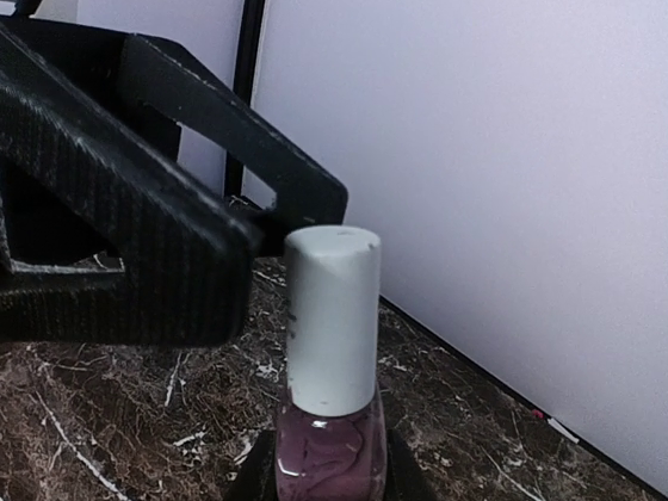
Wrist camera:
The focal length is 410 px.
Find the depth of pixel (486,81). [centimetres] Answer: 48.6
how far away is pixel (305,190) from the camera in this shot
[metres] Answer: 0.088
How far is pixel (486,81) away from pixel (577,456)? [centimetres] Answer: 55.2
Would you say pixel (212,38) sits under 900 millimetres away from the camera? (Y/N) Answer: Y.
